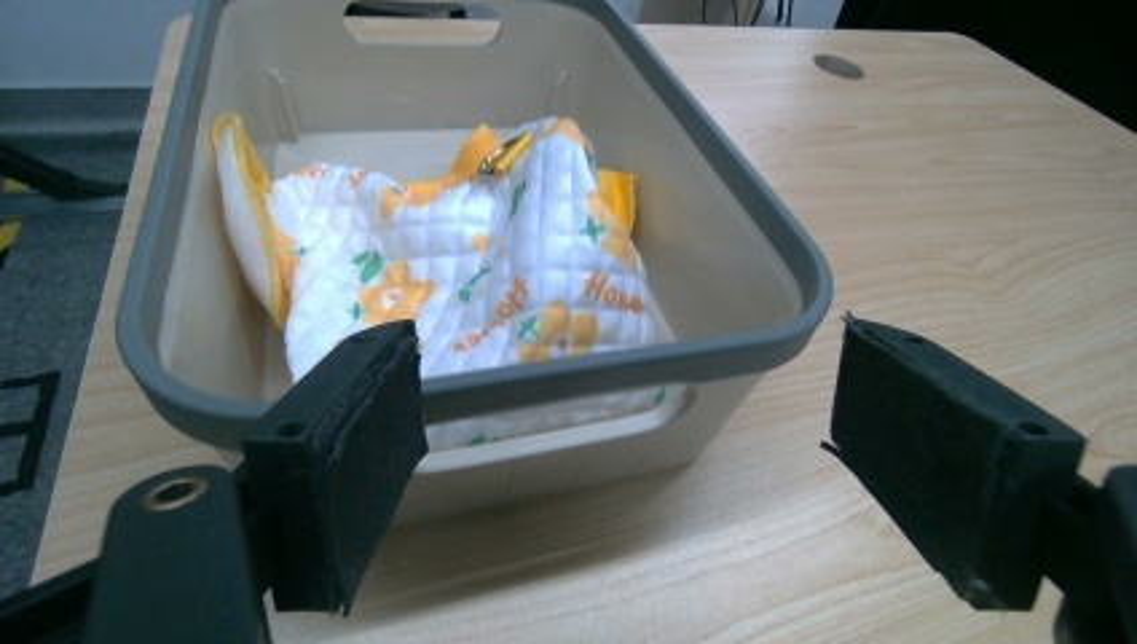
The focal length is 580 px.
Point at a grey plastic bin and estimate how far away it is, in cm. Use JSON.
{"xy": [277, 63], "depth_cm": 30.0}
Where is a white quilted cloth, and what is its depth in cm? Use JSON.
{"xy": [500, 258], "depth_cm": 19.0}
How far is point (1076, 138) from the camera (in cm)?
51.4
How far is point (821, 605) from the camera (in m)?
0.204
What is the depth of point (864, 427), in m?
0.091
